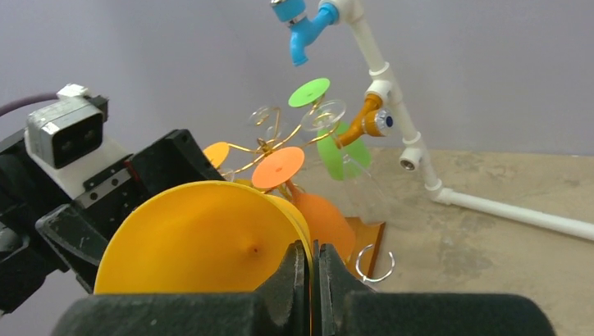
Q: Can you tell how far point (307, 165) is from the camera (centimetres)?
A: 105.0
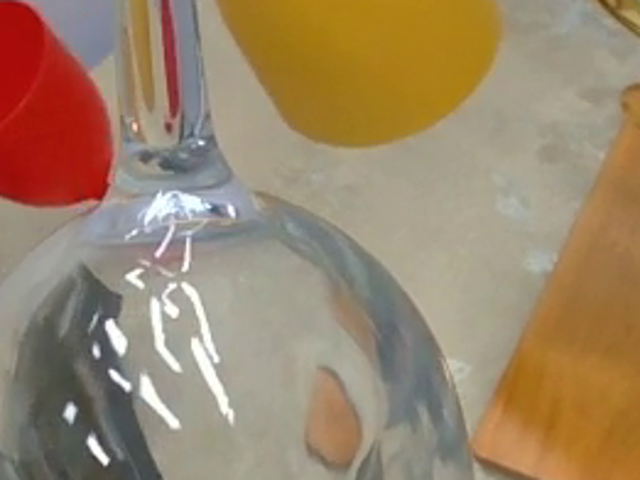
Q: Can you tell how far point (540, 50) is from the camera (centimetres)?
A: 58.4
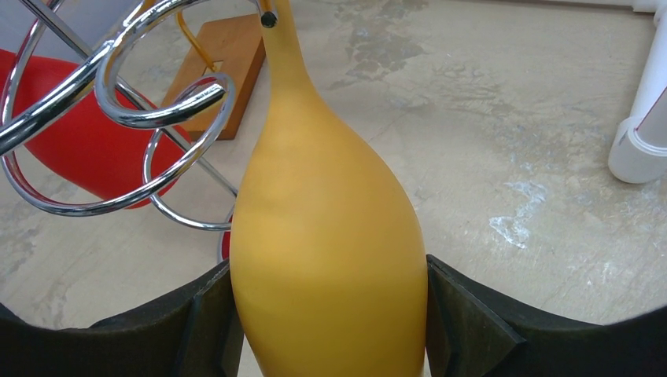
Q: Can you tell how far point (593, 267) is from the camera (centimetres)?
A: 23.9
